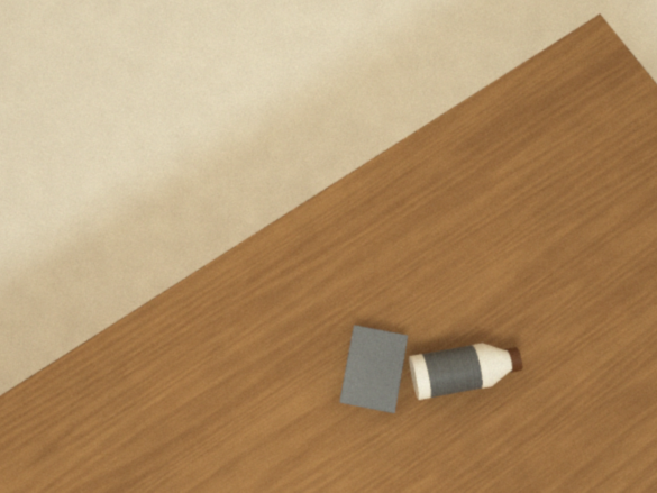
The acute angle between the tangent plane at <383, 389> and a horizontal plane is 0°.
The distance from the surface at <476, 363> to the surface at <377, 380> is 0.126 metres.
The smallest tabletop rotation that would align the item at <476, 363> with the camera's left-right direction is 10°.
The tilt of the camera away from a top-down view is 11°.
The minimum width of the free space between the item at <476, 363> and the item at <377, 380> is 0.006 metres.
